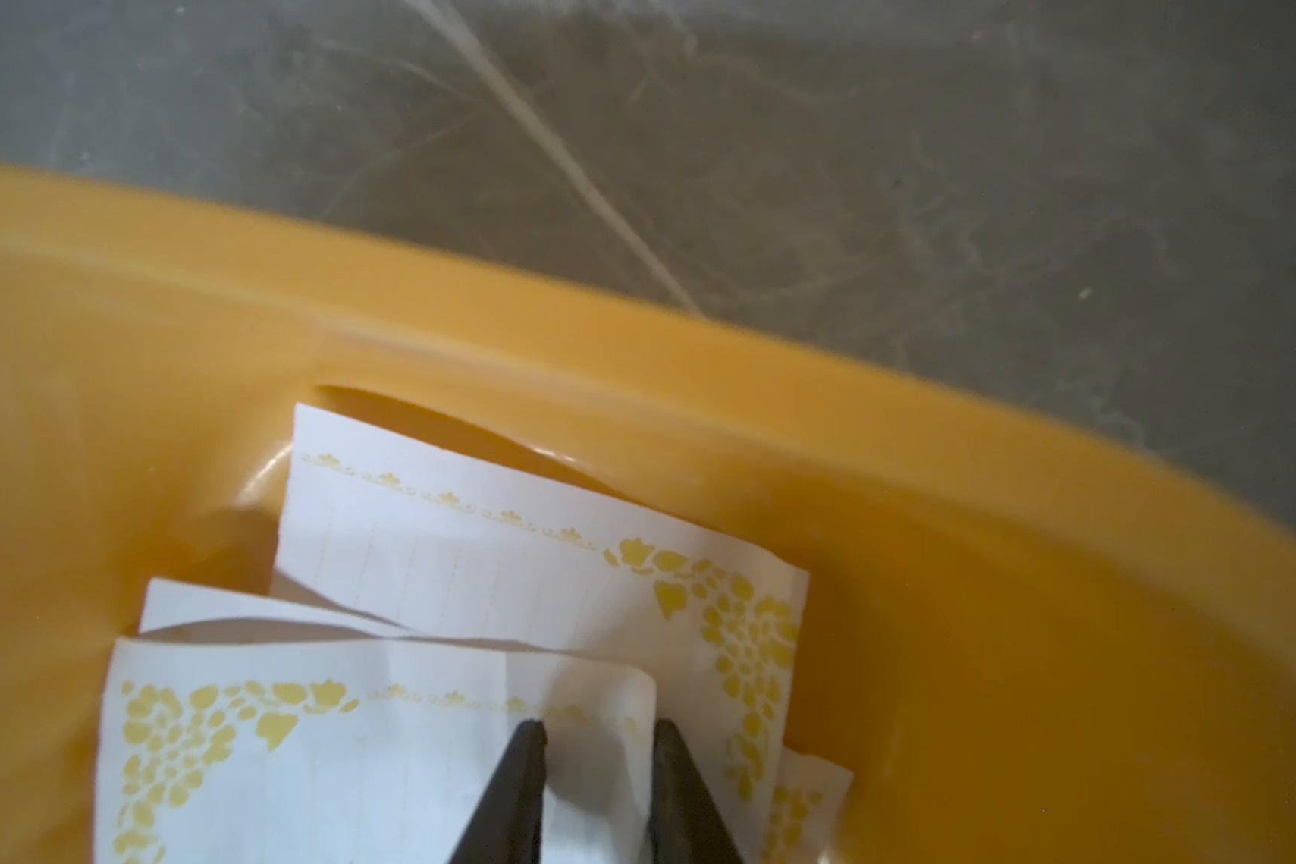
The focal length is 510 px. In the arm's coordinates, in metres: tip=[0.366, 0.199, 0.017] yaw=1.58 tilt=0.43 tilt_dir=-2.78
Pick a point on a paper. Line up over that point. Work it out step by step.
Paper: at (428, 538)
Where the gripper would land: (587, 750)
Offset right in the image: about -0.028 m
Offset up in the image: about 0.037 m
Image right, in the arm's axes = (cos(yaw), sin(yaw)) = (cos(1.58), sin(1.58)) = (-0.009, 1.000)
Image up, in the arm's axes = (-sin(yaw), cos(yaw)) = (-1.000, -0.009)
Move = offset right * image right + offset up * image up = -0.028 * (-0.009, 1.000) + 0.037 * (-1.000, -0.009) = (-0.037, -0.028) m
Goal = tip + move = (0.366, 0.199) + (-0.037, -0.028) = (0.329, 0.171) m
Length of the move = sqrt((-0.037)^2 + (-0.028)^2) = 0.046 m
Lined up to begin with (within 0.02 m)? 0.046 >= 0.02, so no
